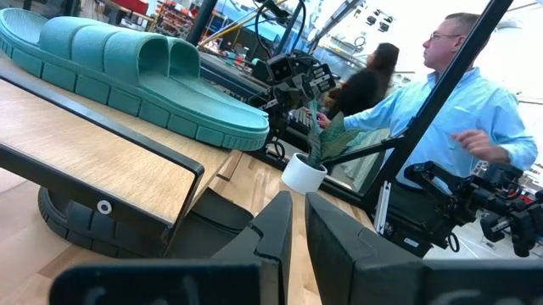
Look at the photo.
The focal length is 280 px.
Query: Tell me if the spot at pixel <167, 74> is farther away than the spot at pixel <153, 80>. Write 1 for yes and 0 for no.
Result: 1
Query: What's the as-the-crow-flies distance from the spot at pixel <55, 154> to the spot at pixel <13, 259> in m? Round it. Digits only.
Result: 0.17
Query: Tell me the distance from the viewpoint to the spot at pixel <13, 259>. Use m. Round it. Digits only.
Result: 0.24
